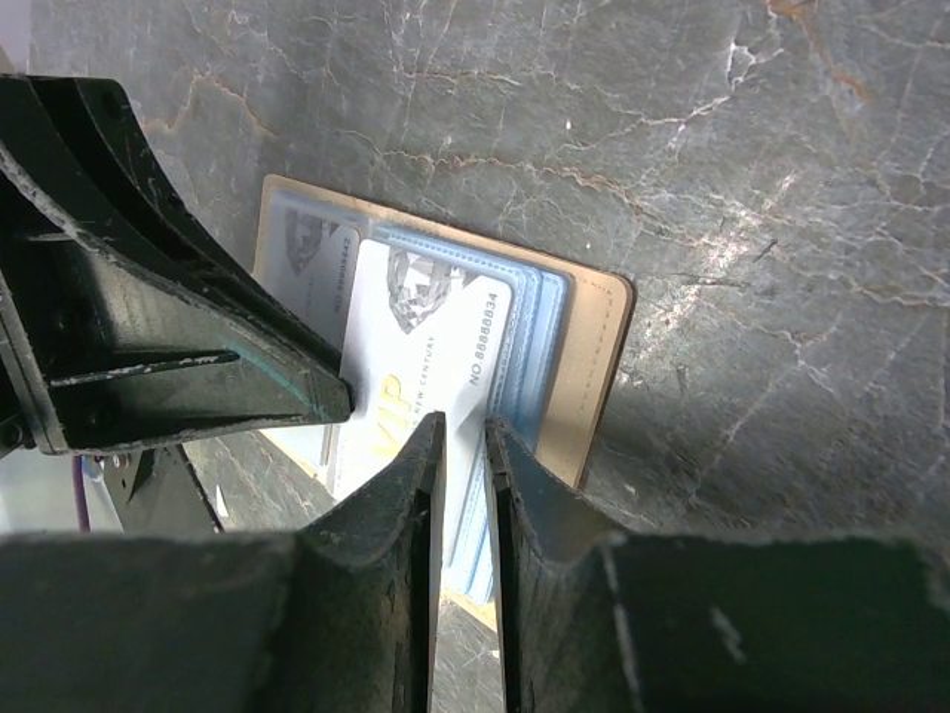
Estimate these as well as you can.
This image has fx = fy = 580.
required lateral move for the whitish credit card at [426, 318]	left
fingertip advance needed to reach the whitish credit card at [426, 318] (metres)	0.031
